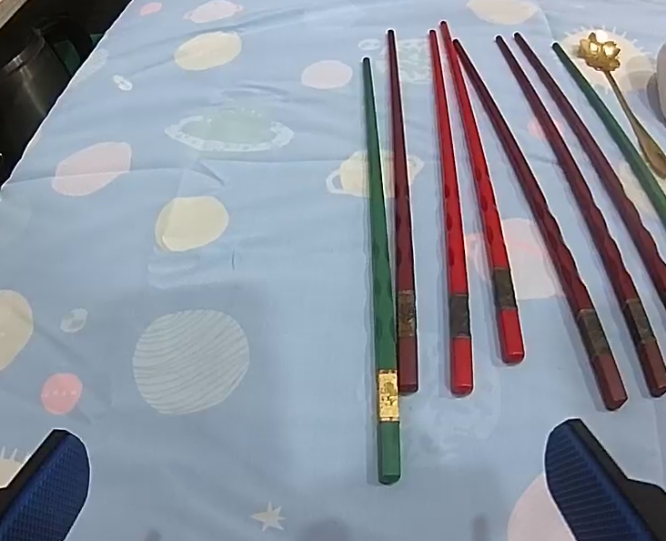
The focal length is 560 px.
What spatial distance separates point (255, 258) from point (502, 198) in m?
0.12

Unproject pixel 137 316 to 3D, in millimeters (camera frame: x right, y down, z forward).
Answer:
(-83, 20, 227)

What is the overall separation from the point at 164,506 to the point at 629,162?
0.856 ft

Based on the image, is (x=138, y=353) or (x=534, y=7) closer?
(x=138, y=353)

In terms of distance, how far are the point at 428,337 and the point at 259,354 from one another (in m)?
0.07

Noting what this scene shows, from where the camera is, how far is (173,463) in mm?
188

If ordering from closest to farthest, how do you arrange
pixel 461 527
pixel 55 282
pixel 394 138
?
pixel 461 527 → pixel 55 282 → pixel 394 138

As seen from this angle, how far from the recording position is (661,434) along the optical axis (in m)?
0.17

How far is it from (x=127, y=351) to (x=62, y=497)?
12.9 centimetres

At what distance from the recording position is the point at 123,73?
346 mm

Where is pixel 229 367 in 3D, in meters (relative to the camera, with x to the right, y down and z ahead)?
(-0.039, 0.037, 0.210)

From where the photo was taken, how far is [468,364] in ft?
0.64

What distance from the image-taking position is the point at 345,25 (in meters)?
0.35

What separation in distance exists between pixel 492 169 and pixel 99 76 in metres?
0.27

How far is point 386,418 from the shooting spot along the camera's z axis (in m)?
0.19

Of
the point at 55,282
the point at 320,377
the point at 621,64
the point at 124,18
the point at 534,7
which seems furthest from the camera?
the point at 124,18

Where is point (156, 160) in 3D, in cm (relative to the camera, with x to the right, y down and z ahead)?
(-9.5, -5.9, 28.6)

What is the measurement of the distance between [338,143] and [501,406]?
0.507ft

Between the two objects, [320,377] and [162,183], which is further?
[162,183]

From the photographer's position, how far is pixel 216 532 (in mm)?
172

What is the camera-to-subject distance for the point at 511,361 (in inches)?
7.74

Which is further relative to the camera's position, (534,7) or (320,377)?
(534,7)

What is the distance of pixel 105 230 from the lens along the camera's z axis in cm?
25.8
